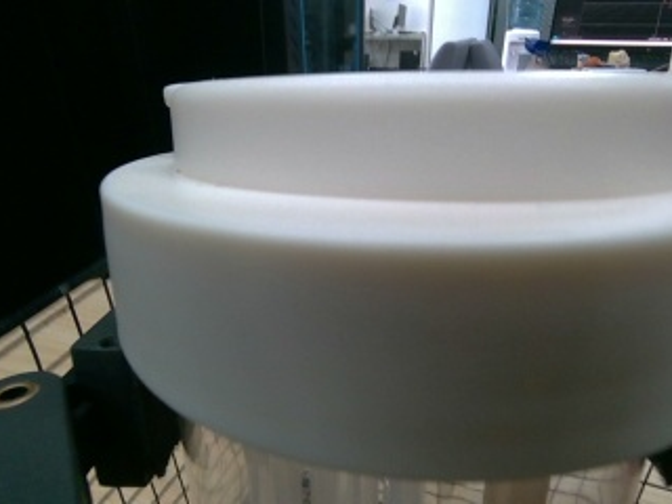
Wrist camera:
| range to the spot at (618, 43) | 1.398 m |
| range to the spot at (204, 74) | 1.201 m |
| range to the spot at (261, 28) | 1.106 m |
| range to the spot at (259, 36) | 1.115 m |
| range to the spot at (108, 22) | 1.147 m |
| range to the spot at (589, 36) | 1.442 m |
